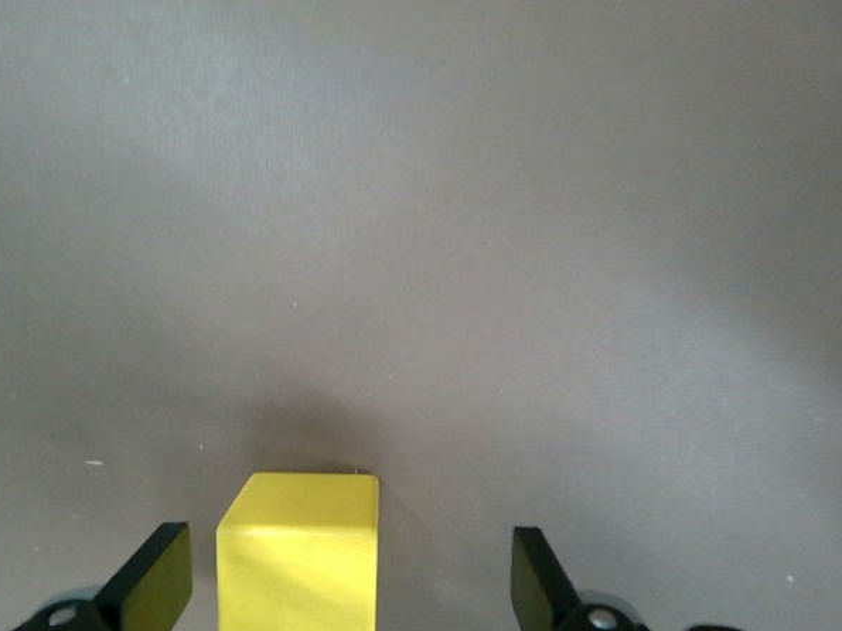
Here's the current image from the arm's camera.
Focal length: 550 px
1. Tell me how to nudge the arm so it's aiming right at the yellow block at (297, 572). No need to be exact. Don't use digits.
left: two centimetres, down: one centimetre
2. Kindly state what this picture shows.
The picture shows a yellow block on a grey surface between the two open fingers of a gripper.
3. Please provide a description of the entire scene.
A yellow block rests on a plain grey surface near the bottom of the image, positioned between two dark gripper fingers. The surface is otherwise largely empty, with a few small light specks and soft variations of light and shadow.
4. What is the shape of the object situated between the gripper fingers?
The object is box-shaped, with flat faces and slightly rounded edges.
